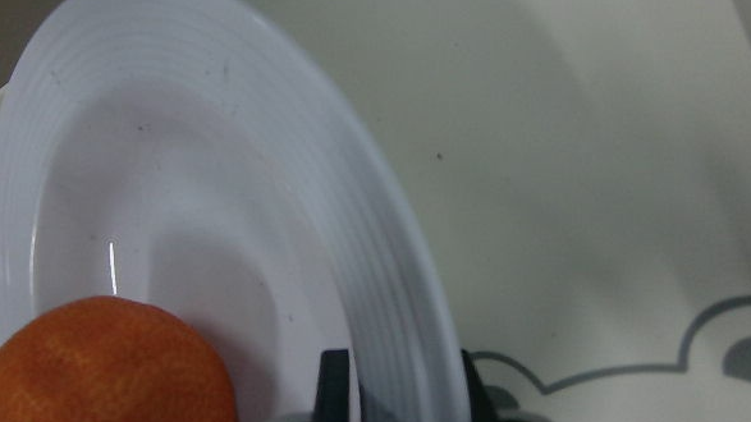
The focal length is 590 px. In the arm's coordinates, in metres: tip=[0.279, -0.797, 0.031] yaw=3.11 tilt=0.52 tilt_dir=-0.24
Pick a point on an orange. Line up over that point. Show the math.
Orange: at (102, 389)
Where the gripper would land: (393, 388)
Gap right in the picture ≈ -0.071 m
Gap up in the picture ≈ 0.000 m
Picture right, in the arm's axes = (cos(yaw), sin(yaw)) = (cos(3.11), sin(3.11)) = (-1.000, 0.032)
Picture up, in the arm's axes = (-sin(yaw), cos(yaw)) = (-0.032, -1.000)
Move = gap right × picture right + gap up × picture up = -0.071 × (-1.000, 0.032) + 0.000 × (-0.032, -1.000) = (0.071, -0.002) m
Target = tip + move = (0.279, -0.797) + (0.071, -0.002) = (0.350, -0.799) m
Distance to move = √(0.071² + (-0.002)²) = 0.071 m
Lined up already (within 0.02 m)? 0.071 ≥ 0.02, so no
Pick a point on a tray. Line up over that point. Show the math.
Tray: at (576, 97)
Where the gripper would land: (393, 388)
Gap right in the picture ≈ 0.045 m
Gap up in the picture ≈ 0.076 m
Picture right, in the arm's axes = (cos(yaw), sin(yaw)) = (cos(3.11), sin(3.11)) = (-1.000, 0.032)
Picture up, in the arm's axes = (-sin(yaw), cos(yaw)) = (-0.032, -1.000)
Move = gap right × picture right + gap up × picture up = 0.045 × (-1.000, 0.032) + 0.076 × (-0.032, -1.000) = (-0.047, -0.075) m
Target = tip + move = (0.279, -0.797) + (-0.047, -0.075) = (0.232, -0.872) m
Distance to move = √((-0.047)² + (-0.075)²) = 0.089 m
Lined up already (within 0.02 m)? 0.089 ≥ 0.02, so no
